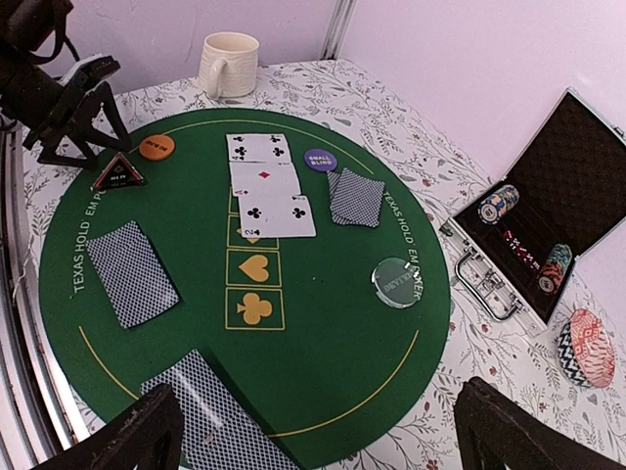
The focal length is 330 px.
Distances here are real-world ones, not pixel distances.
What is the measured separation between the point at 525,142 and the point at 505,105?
2.94 inches

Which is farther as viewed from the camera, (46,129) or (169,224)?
(169,224)

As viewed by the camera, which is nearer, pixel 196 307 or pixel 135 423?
pixel 135 423

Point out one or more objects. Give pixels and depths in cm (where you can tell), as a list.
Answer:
- dark blue disc (319, 160): 45.6 cm
- clear dealer disc (398, 282)

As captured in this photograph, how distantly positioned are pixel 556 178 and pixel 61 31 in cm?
68.8

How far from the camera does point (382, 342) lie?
321 millimetres

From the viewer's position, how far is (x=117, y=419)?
0.067 m

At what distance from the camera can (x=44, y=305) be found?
9.61 inches

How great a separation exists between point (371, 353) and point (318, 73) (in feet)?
1.832

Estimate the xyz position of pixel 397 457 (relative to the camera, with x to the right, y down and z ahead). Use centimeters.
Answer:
(7.6, 20.6, 25.2)

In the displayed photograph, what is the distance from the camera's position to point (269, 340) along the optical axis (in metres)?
0.294

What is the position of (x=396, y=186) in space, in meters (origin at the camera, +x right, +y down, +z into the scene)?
(0.119, -0.067, 0.472)

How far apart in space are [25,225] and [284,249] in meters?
0.311

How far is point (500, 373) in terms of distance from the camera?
0.330 metres

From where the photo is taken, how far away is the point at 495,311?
0.382 m

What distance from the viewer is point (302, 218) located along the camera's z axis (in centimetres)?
38.6

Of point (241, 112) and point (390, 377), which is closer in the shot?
point (390, 377)

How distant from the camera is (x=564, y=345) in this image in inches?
12.74
